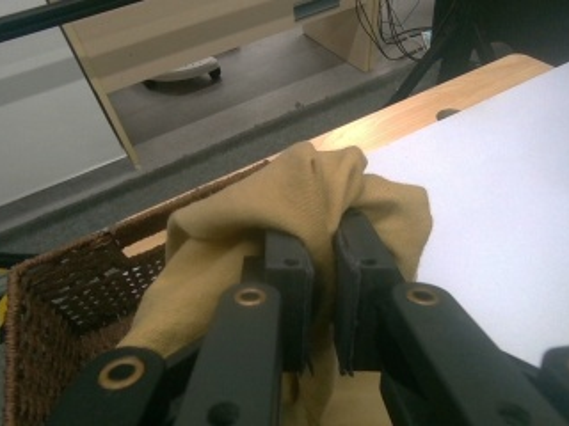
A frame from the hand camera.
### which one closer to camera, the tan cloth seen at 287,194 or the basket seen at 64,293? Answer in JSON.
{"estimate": "tan cloth"}

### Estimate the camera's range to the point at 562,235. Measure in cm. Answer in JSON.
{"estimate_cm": 44.4}

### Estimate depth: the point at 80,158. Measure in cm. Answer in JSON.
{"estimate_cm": 141.5}

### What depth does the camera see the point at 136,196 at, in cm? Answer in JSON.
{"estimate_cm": 145.6}

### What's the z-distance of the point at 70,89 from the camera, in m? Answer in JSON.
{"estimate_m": 1.247}

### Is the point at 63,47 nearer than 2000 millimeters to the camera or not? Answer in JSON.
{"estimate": true}

